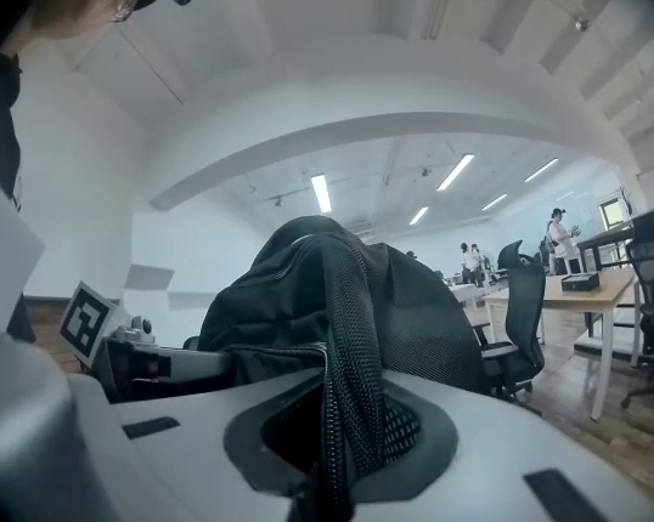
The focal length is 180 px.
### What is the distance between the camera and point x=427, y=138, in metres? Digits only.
3.035

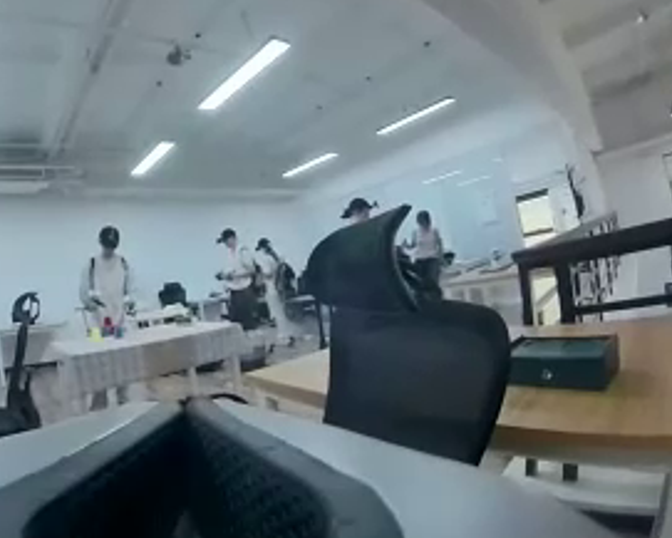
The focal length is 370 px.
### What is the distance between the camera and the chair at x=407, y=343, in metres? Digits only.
0.694

